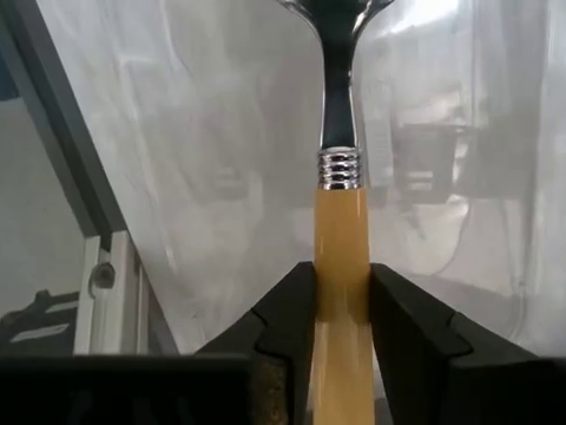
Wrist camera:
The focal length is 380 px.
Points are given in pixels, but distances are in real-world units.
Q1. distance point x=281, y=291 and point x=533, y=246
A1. ~126mm

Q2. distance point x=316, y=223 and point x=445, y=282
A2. ~92mm

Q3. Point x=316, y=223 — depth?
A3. ~99mm

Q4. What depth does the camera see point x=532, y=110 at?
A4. ~136mm

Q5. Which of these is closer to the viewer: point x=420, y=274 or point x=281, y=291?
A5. point x=281, y=291

